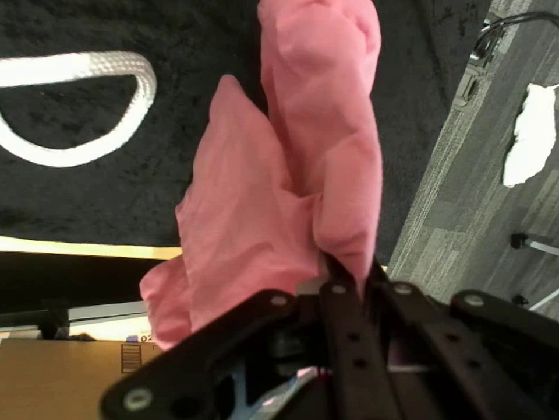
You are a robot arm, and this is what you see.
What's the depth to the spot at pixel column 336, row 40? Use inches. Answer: Around 6.8 inches
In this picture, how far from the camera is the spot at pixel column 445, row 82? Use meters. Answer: Around 0.425 meters
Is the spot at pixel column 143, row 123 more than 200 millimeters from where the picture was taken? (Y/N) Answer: Y
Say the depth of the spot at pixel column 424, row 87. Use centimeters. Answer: Around 42.1 centimeters
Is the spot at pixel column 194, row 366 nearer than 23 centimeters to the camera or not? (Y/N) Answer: Y
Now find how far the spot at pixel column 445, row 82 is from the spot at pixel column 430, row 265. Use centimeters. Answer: Around 152.4 centimeters
